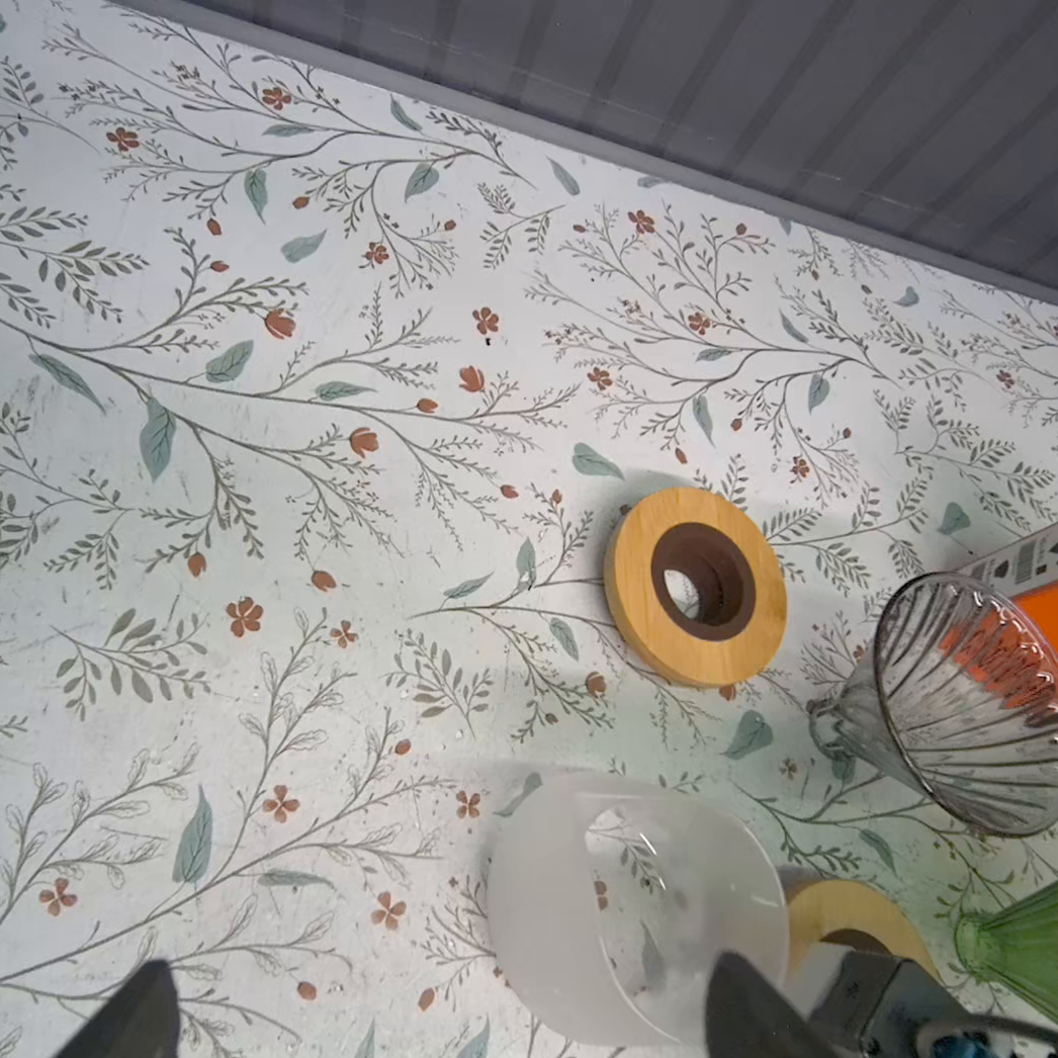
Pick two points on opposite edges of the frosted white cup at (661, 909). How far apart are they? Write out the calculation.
True size ≈ 11.1 cm
Endpoints: (489, 909), (785, 909)
Size in pixels = 785 − 489 = 296 px
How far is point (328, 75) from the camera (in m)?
0.414
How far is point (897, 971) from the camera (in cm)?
19.7
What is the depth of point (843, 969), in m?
0.213
